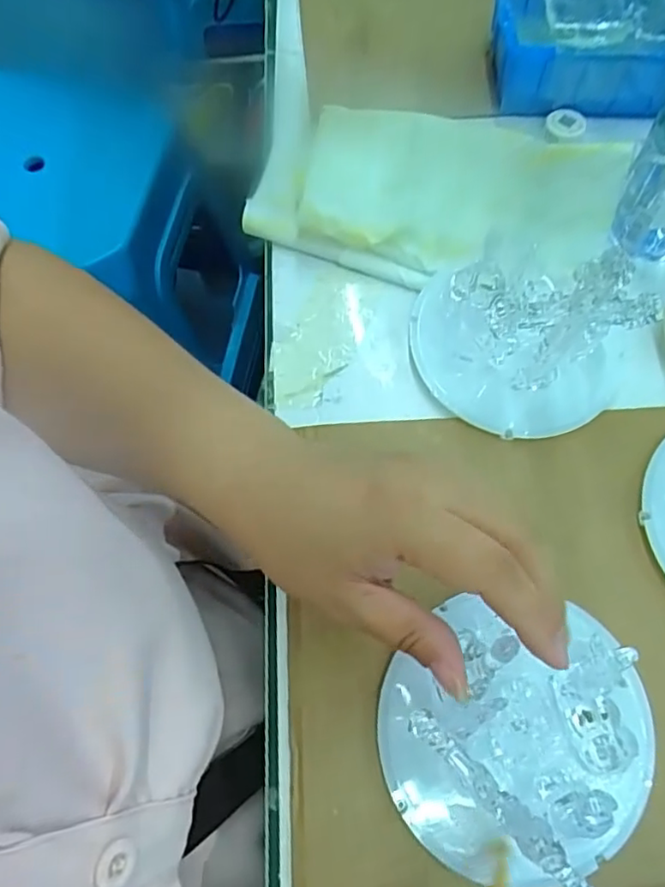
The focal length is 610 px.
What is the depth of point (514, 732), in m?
0.268
